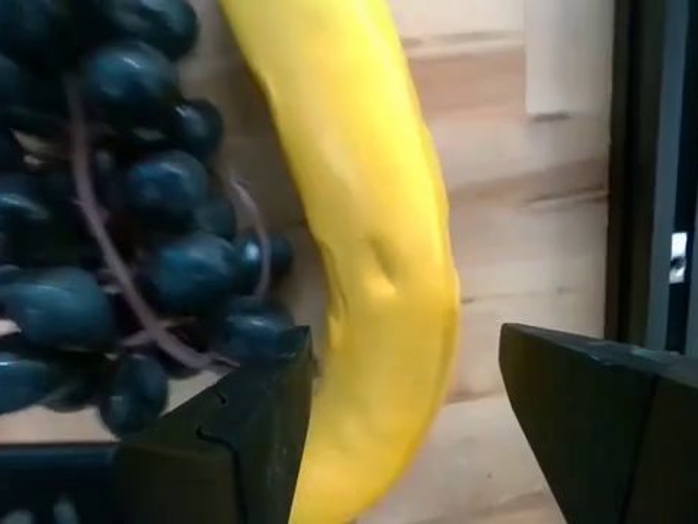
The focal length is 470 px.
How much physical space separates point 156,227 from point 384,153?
0.053 meters

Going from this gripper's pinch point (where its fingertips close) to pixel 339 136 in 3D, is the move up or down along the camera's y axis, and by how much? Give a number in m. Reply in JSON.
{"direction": "up", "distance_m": 0.046}

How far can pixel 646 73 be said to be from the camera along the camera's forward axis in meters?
0.128

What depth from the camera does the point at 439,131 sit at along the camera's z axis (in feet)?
0.453

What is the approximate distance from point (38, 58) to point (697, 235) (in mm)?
172

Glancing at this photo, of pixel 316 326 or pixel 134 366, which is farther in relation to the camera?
pixel 316 326

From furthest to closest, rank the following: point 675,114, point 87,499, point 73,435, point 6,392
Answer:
point 73,435 → point 675,114 → point 6,392 → point 87,499

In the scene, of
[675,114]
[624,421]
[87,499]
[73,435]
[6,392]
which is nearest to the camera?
[87,499]

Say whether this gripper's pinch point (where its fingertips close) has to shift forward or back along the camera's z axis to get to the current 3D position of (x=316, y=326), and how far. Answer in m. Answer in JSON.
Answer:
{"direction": "forward", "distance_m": 0.038}

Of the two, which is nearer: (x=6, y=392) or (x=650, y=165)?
(x=6, y=392)

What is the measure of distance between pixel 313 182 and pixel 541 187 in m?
0.077

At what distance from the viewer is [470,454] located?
0.162 m

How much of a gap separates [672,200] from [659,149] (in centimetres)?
1.5

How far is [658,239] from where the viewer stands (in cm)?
13.3

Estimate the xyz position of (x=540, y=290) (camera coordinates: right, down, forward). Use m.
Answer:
(0.062, 0.009, 0.151)

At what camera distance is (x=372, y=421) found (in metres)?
0.117

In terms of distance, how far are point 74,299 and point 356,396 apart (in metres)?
0.066

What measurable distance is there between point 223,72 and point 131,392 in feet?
0.283

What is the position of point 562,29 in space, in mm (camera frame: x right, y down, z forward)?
(62, -67, 134)

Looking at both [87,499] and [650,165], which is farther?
[650,165]

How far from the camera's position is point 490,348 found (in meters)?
0.154

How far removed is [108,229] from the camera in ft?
0.358

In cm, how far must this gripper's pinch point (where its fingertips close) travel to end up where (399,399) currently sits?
1.6

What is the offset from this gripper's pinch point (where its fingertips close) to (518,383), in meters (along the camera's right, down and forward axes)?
(0.020, 0.006, -0.015)

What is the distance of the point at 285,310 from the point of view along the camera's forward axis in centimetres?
11.5

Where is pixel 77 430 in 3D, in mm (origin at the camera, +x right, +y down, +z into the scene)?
(-86, 53, 151)

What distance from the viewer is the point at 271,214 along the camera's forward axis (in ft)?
0.456
